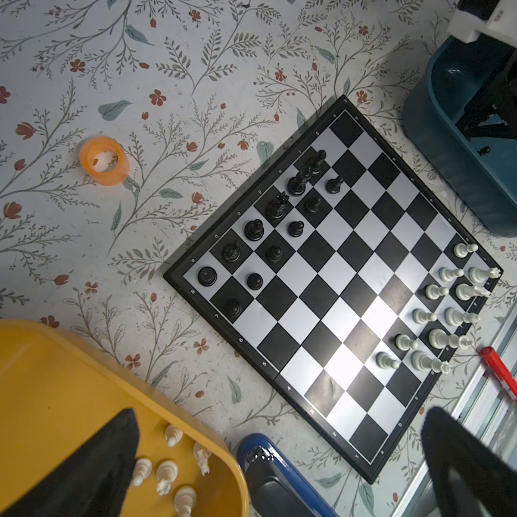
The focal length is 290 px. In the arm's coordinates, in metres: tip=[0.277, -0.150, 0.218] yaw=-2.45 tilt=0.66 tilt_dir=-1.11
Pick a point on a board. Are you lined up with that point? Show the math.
Board: at (327, 313)
Spot straight below the gripper: (241, 351)
Gap right in the picture ≈ 0.087 m
Gap up in the picture ≈ 0.033 m
Picture right, in the arm's axes = (cos(yaw), sin(yaw)) = (cos(-2.45), sin(-2.45)) = (-0.770, -0.638)
Picture up, in the arm's axes = (-sin(yaw), cos(yaw)) = (0.638, -0.770)
Move = gap right × picture right + gap up × picture up = 0.087 × (-0.770, -0.638) + 0.033 × (0.638, -0.770) = (-0.046, -0.081) m
New position = tip + move = (0.277, -0.150) + (-0.046, -0.081) = (0.231, -0.231) m
Length of the move = √((-0.046)² + (-0.081)²) = 0.093 m
Lined up (within 0.02 m)? 0.093 ≥ 0.02, so no
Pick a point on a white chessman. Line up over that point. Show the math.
White chessman: at (424, 363)
Spot straight below the gripper: (241, 351)
Gap right in the picture ≈ 0.190 m
Gap up in the picture ≈ -0.016 m
Picture right, in the arm's axes = (cos(yaw), sin(yaw)) = (cos(-2.45), sin(-2.45)) = (-0.770, -0.638)
Picture up, in the arm's axes = (-sin(yaw), cos(yaw)) = (0.638, -0.770)
Move = gap right × picture right + gap up × picture up = 0.190 × (-0.770, -0.638) + (-0.016) × (0.638, -0.770) = (-0.157, -0.109) m
New position = tip + move = (0.277, -0.150) + (-0.157, -0.109) = (0.120, -0.259) m
Length of the move = √((-0.157)² + (-0.109)²) = 0.191 m
Already lined up (within 0.02 m)? 0.191 ≥ 0.02, so no
